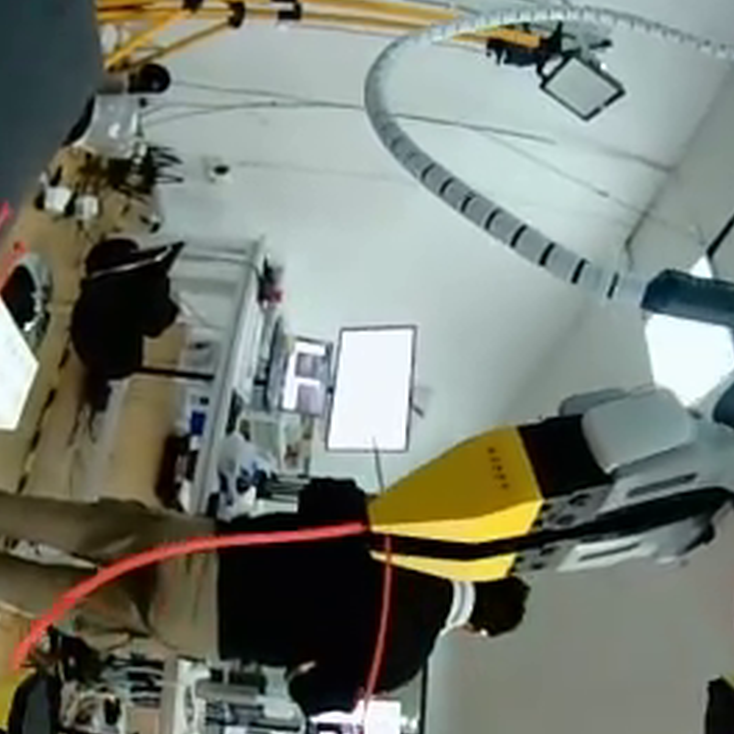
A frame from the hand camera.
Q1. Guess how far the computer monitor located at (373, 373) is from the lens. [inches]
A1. 104.0 inches.

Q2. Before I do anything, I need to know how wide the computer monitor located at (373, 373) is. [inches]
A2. 13.8 inches.

